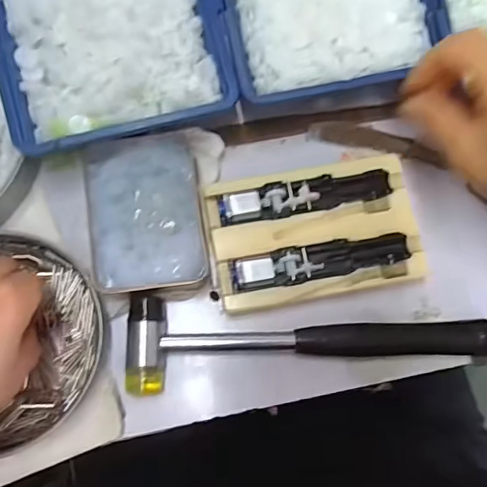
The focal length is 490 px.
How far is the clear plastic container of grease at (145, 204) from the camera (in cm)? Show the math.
Edge pixels: (134, 138), (153, 289)
Real size ≈ 10.3 cm
Size in the image = √((153 − 134)² + (289 − 138)²) = 152 px
Depth = focal length × real size / size in the image = 490 × 10.3 / 152 = 33.2 cm
